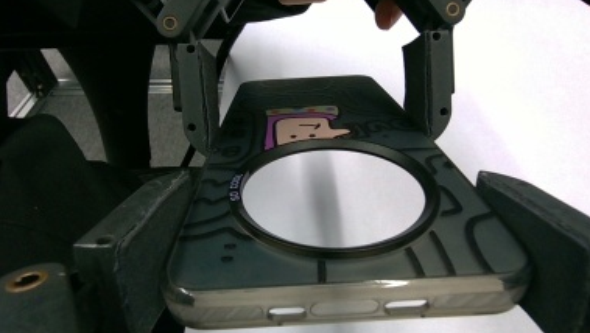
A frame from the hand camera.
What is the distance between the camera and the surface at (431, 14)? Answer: Depth: 5.1 in.
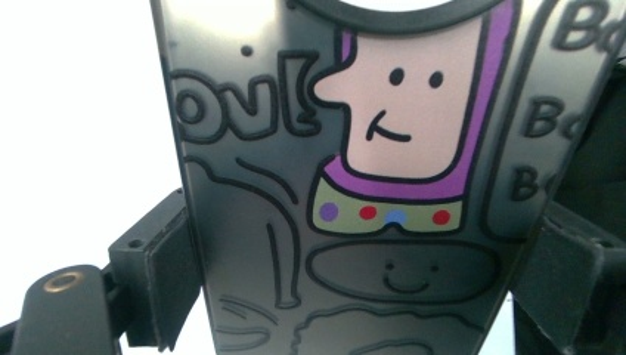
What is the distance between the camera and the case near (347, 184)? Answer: Depth: 2.4 in.
